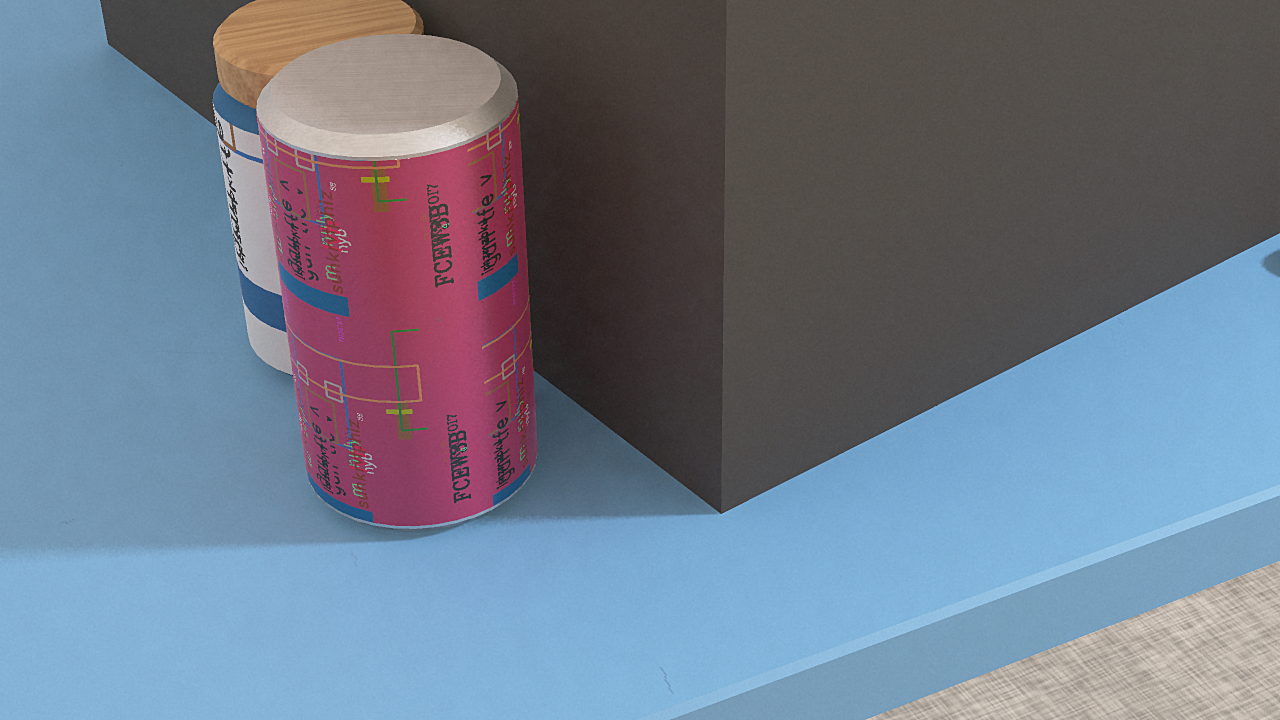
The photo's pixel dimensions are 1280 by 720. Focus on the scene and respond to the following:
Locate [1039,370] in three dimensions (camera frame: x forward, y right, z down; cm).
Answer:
(59.4, 12.3, 0.3)

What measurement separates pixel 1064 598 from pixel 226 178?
267mm

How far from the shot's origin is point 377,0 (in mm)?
569

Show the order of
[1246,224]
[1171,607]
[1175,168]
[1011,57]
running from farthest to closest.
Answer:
[1171,607] > [1246,224] > [1175,168] > [1011,57]

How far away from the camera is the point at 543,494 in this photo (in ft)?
1.792

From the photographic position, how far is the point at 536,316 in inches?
22.99

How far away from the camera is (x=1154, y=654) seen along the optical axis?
1656mm

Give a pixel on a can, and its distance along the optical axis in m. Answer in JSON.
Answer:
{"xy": [403, 276], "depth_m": 0.483}

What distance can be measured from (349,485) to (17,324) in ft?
0.538

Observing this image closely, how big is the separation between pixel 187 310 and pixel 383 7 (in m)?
0.131

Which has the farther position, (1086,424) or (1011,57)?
(1086,424)

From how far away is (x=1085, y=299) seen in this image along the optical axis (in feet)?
1.981

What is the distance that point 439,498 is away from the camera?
1.716 ft

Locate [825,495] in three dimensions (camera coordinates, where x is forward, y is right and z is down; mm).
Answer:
(544, 52, 38)

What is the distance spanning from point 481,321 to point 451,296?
0.044ft

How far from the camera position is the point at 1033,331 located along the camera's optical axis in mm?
594

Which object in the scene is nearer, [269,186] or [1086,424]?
[269,186]

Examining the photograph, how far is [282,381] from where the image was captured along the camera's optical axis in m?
0.595
